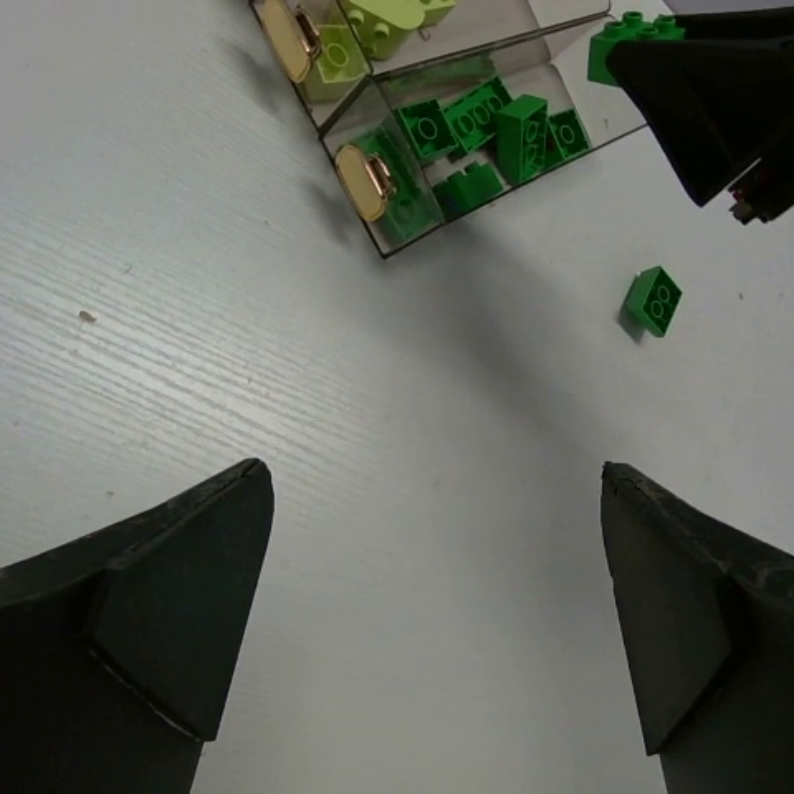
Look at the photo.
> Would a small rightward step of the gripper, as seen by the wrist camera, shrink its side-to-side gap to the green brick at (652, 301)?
yes
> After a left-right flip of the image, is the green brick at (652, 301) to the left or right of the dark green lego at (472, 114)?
left
